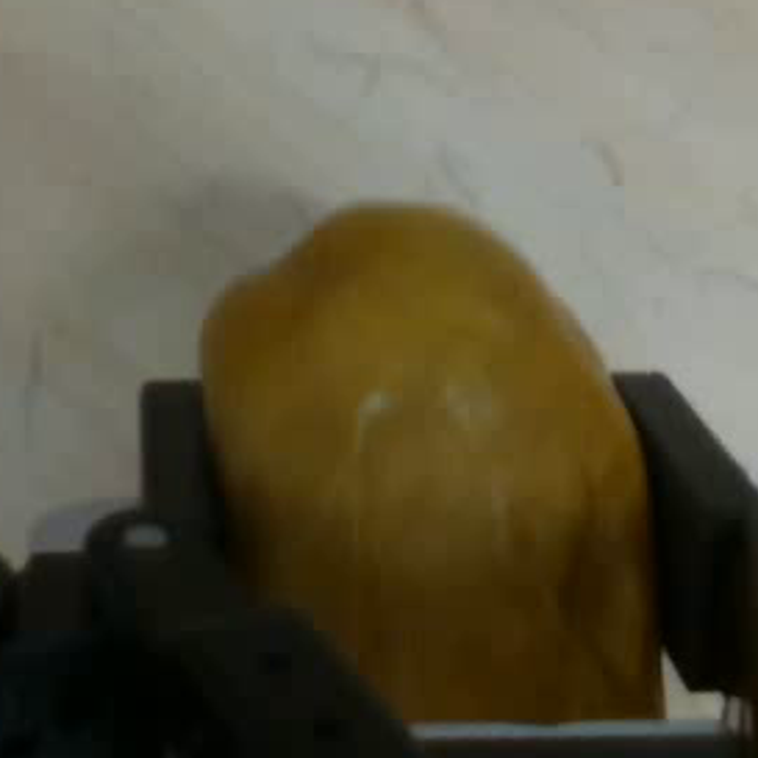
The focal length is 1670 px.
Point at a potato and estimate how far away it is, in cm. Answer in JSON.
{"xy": [428, 456], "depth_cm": 15.6}
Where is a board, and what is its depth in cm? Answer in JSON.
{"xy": [84, 109], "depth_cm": 22.0}
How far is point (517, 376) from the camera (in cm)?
16.2
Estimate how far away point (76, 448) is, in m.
0.209
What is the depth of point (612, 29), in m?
0.221
